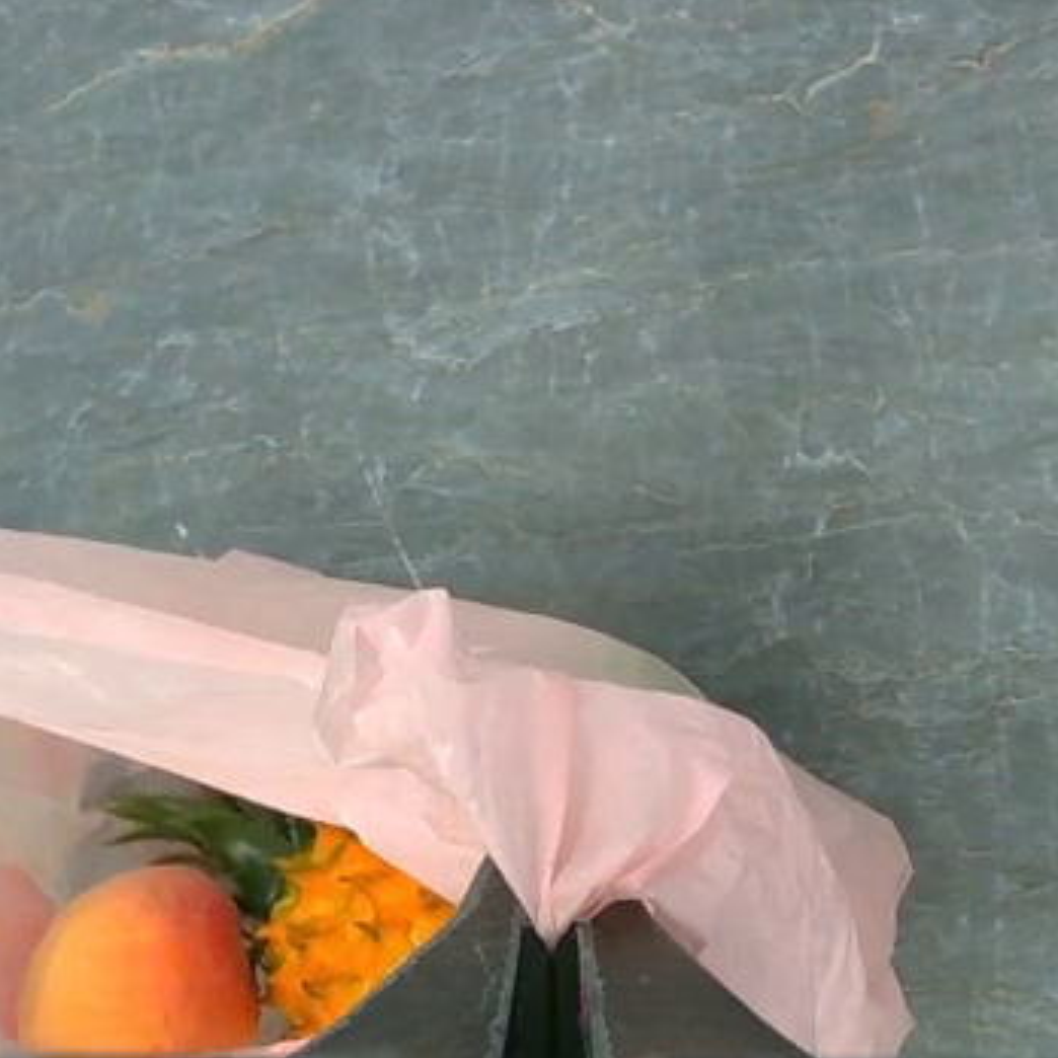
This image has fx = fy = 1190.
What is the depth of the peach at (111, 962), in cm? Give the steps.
Actual size ≈ 6.6 cm
Opposite edges: (32, 965), (248, 958)
Size in pixels = √((248 - 32)² + (965 - 958)²) = 216 px
Depth = focal length × actual size / size in pixels = 1190 × 6.6 / 216 = 36.4 cm
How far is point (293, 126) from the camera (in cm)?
58.7
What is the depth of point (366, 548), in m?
0.520
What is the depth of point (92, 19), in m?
0.639
